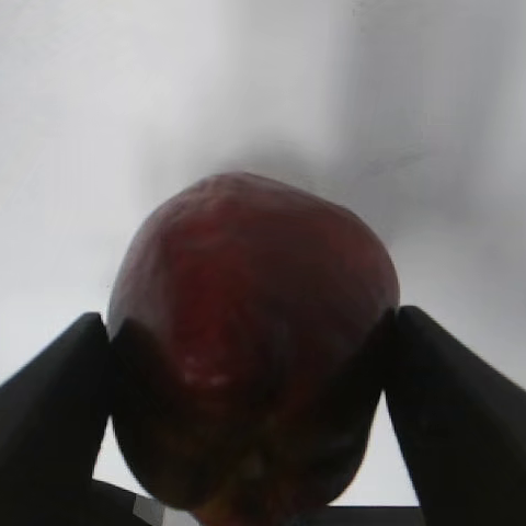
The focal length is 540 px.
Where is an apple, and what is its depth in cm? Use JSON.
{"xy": [281, 391], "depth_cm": 9.2}
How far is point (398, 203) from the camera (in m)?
0.177
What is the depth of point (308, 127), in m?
0.165
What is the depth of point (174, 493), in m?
0.100
